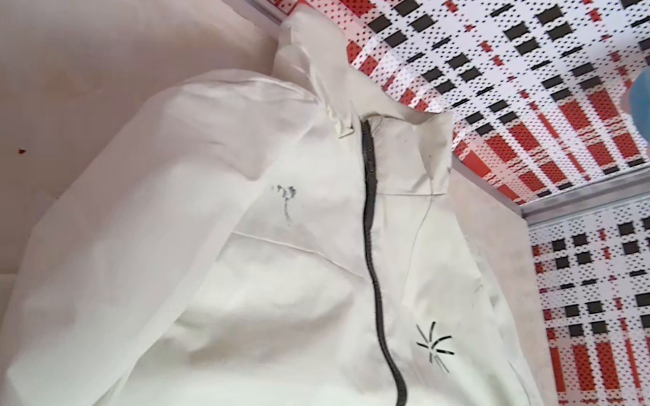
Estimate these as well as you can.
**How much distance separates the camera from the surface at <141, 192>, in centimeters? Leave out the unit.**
18.2

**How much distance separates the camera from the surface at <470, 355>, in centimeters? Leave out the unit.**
47.3

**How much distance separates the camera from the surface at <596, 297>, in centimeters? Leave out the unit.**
78.6

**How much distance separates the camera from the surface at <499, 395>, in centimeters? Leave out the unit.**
47.9

